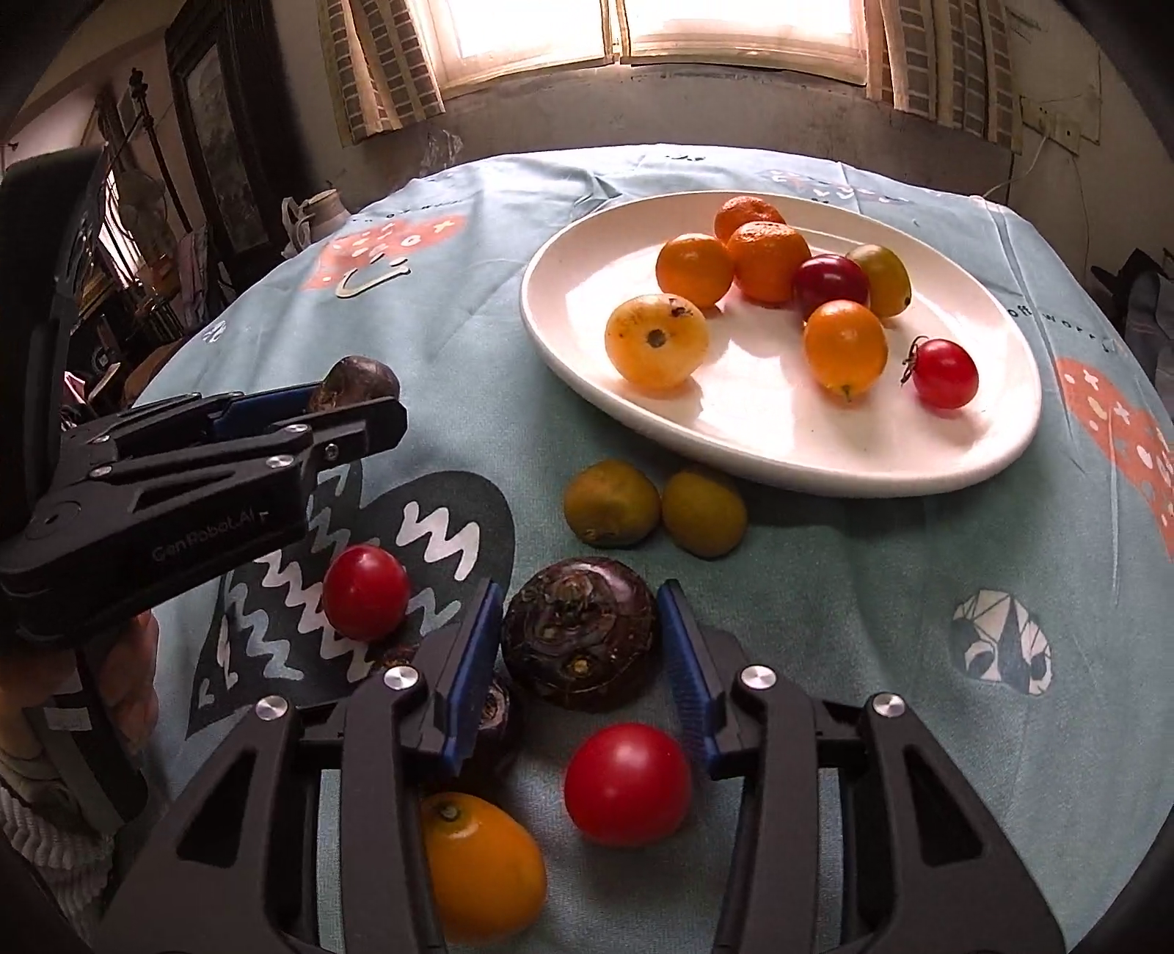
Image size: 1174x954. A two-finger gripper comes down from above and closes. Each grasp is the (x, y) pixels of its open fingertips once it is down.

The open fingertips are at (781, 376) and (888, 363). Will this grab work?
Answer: Yes

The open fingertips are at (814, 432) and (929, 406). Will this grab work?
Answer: No

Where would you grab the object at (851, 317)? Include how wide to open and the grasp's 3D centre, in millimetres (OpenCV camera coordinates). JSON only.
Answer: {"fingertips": [[754, 335], [925, 410]], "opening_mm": 80, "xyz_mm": [104, -44, 158]}

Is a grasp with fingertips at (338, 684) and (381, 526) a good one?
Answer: Yes

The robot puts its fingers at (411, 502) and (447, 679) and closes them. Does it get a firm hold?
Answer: No

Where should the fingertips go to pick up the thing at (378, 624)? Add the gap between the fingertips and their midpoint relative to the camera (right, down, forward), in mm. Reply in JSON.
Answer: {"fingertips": [[333, 666], [422, 539]], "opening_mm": 54, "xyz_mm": [-67, 40, 133]}

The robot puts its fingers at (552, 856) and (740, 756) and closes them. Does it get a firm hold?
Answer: Yes

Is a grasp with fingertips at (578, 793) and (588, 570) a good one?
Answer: No

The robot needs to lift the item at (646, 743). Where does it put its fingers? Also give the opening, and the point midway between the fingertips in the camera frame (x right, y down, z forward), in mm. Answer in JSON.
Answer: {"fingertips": [[576, 702], [690, 864]], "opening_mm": 53, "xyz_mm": [12, 74, 90]}

